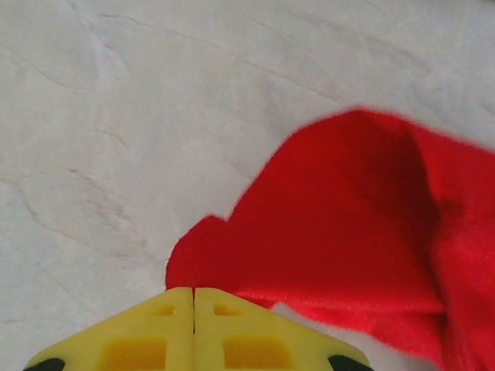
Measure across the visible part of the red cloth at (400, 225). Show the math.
True span: about 8.8 cm
Edges: (357, 329), (438, 135)
Span in pixels = sqrt((438 - 357)^2 + (329 - 135)^2) = 210 px
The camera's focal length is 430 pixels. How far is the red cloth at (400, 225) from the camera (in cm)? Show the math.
Depth = focal length * true span / span in pixels = 430 * 8.8 / 210 = 18.0 cm
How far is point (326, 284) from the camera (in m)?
0.153
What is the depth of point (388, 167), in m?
0.182
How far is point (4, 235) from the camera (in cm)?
21.2
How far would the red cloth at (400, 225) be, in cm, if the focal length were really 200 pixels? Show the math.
Depth = focal length * true span / span in pixels = 200 * 8.8 / 210 = 8.4 cm
